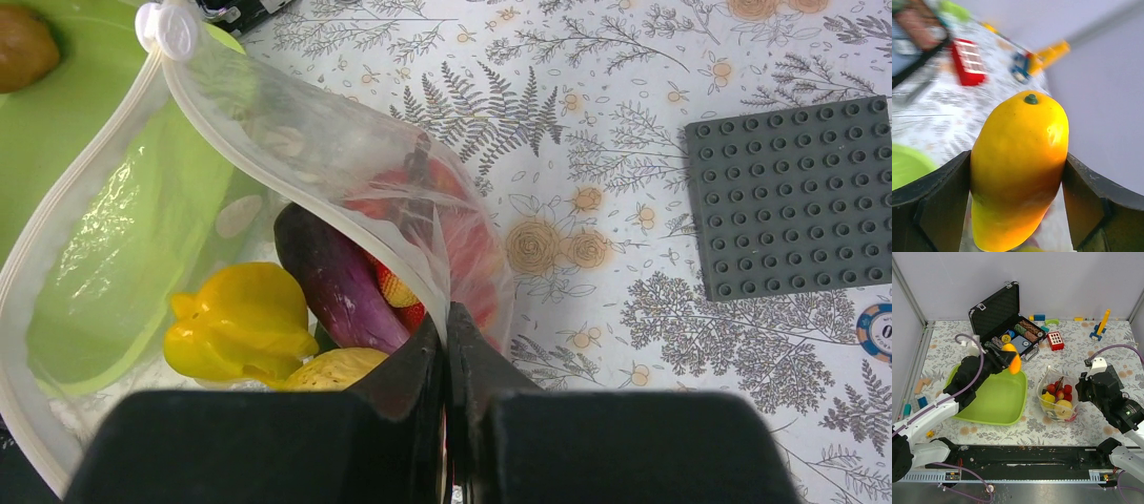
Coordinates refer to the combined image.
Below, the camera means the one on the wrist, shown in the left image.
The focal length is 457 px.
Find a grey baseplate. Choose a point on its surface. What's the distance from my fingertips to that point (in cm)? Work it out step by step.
Where the fingertips would meet: at (448, 312), depth ~ 14.9 cm
Grey baseplate: at (800, 194), depth ~ 30.9 cm
Forward = object depth - fingertip depth = 30.9 - 14.9 = 16.0 cm
Right of the fingertips ~ 24.2 cm
Down from the fingertips ~ -6.1 cm
Total distance = sqrt(forward**2 + right**2 + down**2) = sqrt(16.0**2 + 24.2**2 + (-6.1)**2) = 29.6 cm
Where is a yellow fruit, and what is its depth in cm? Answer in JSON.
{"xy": [238, 321], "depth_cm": 19.0}
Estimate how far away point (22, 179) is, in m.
0.414
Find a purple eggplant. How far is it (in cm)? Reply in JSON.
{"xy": [331, 277], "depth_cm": 24.3}
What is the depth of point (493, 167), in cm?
36.1
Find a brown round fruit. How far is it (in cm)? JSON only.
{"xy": [24, 49], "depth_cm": 38.9}
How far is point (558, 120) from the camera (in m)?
0.360
